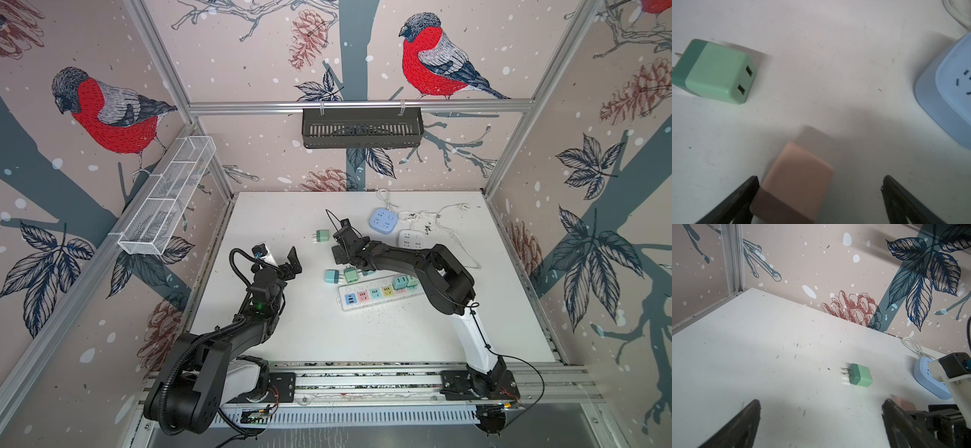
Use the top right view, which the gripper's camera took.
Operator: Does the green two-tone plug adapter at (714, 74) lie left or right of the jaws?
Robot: left
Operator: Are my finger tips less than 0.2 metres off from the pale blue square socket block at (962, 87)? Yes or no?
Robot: Yes.
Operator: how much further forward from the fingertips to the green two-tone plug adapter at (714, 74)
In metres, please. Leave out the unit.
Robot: 0.038
